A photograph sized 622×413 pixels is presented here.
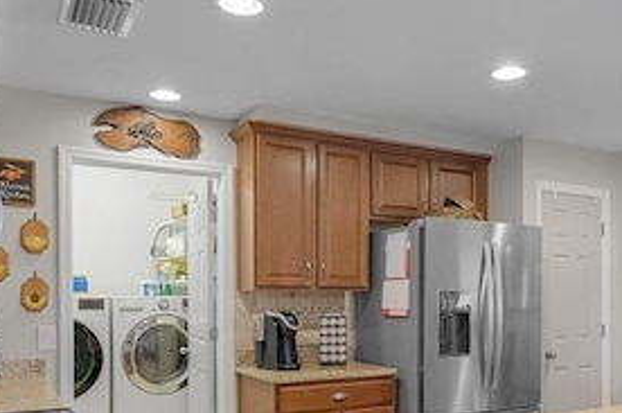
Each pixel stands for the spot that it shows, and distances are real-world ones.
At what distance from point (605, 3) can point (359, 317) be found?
2467 millimetres

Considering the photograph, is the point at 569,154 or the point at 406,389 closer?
the point at 406,389

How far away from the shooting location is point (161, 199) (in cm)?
553

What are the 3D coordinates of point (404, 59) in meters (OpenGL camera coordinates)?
(0.45, 0.66, -2.98)

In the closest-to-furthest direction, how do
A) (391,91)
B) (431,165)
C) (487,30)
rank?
(487,30) → (391,91) → (431,165)

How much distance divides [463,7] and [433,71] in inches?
27.1

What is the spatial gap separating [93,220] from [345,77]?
2885 millimetres

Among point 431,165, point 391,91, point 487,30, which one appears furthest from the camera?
point 431,165

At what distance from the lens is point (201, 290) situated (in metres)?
4.24

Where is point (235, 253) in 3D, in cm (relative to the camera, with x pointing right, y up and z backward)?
(-44, -31, -393)

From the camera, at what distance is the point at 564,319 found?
14.0 feet

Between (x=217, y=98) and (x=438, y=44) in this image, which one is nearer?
(x=438, y=44)

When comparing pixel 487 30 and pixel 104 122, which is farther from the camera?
pixel 104 122

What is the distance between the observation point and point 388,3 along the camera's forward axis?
243 cm

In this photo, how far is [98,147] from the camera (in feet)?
12.2

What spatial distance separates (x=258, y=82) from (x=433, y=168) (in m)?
1.50

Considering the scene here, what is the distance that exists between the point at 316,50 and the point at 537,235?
197cm

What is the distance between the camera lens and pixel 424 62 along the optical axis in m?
3.00

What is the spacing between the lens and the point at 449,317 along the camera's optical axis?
143 inches

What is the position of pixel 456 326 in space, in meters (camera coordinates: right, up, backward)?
(0.88, -0.72, -3.65)

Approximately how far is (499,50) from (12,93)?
251 centimetres

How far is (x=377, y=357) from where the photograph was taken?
154 inches

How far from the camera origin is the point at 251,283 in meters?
3.72
